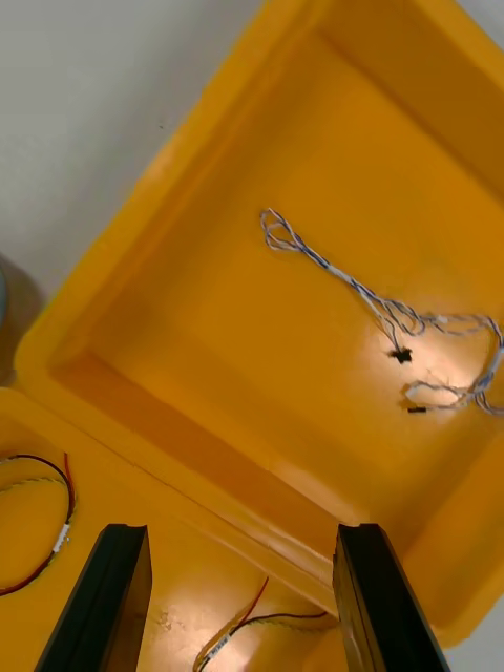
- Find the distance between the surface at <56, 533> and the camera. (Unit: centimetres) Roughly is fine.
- 30 cm
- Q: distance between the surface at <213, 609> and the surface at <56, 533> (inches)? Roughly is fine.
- 5 in
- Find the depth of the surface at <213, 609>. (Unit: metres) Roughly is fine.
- 0.33 m
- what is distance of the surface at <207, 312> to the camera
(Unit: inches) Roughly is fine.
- 12 in
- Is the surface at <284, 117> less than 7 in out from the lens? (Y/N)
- N
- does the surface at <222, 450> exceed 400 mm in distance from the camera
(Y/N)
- N
